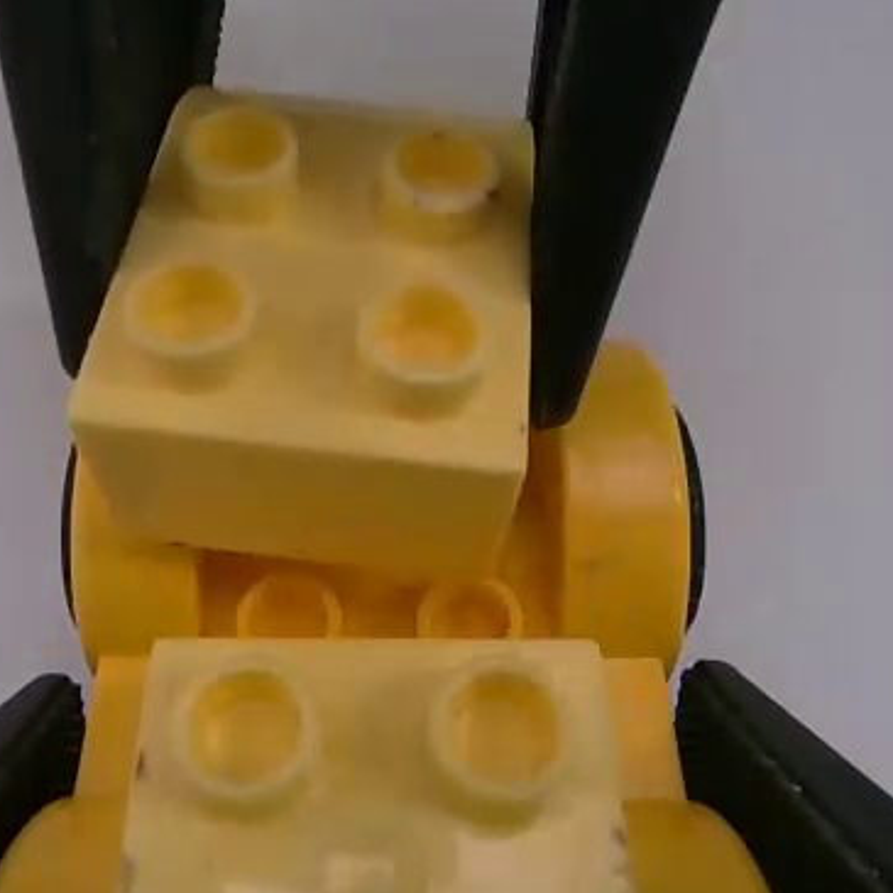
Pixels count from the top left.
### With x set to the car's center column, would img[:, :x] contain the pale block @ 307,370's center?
Yes

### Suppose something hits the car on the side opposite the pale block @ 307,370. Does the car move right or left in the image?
Left

